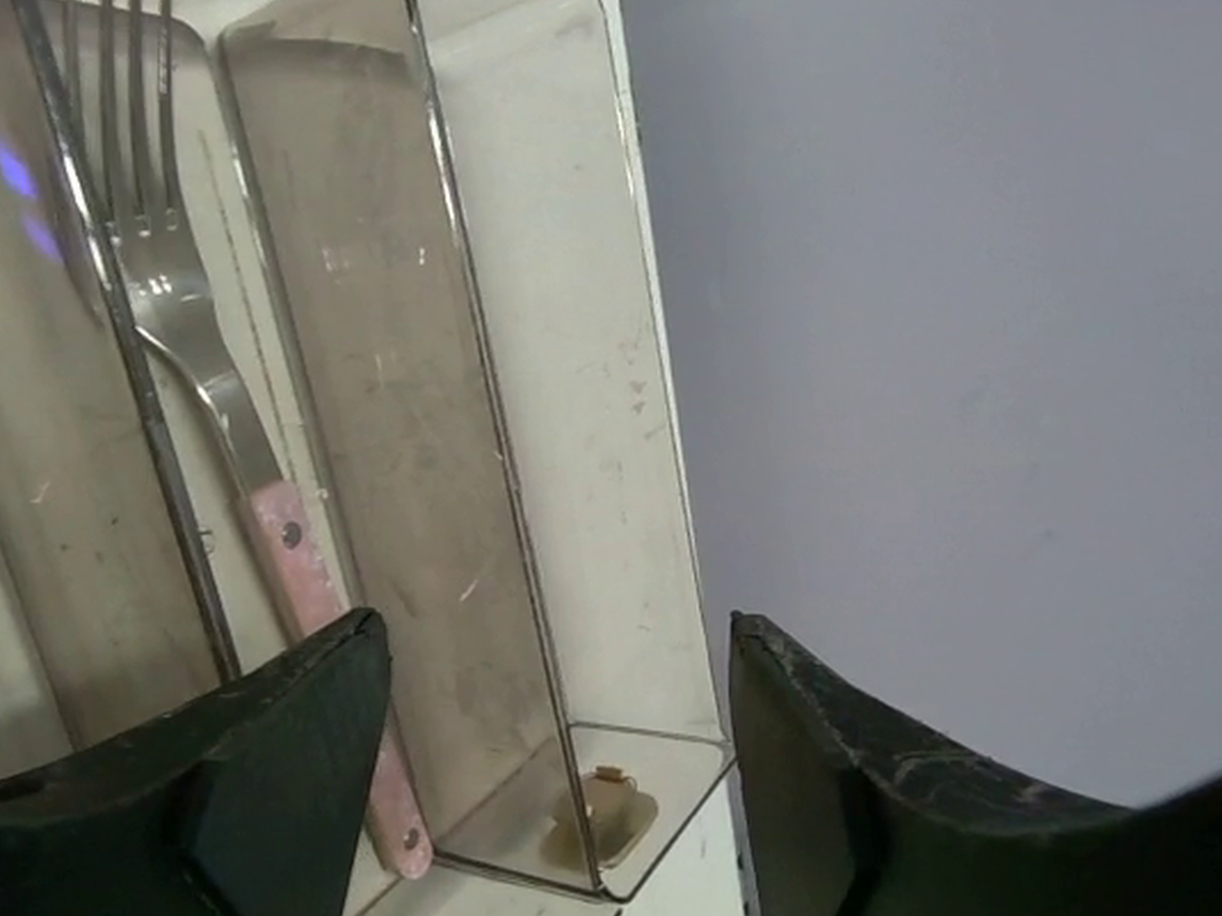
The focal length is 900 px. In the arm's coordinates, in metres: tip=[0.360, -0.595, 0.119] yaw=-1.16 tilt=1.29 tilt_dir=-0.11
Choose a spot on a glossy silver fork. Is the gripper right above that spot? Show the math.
Glossy silver fork: pixel (151, 231)
Spot straight below the gripper: (193, 629)
Offset right in the picture ≈ -0.017 m
Offset up in the picture ≈ 0.085 m
Picture right, in the arm's axes = (cos(yaw), sin(yaw)) = (cos(-1.16), sin(-1.16)) = (0.399, -0.917)
Picture up, in the arm's axes = (-sin(yaw), cos(yaw)) = (0.917, 0.399)
Move = offset right × picture right + offset up × picture up = -0.017 × (0.399, -0.917) + 0.085 × (0.917, 0.399) = (0.071, 0.050) m
Goal = tip + move = (0.360, -0.595) + (0.071, 0.050) = (0.431, -0.545) m
Length of the move = √(0.071² + 0.050²) = 0.087 m
Lined up (within 0.02 m)? 0.087 ≥ 0.02, so no
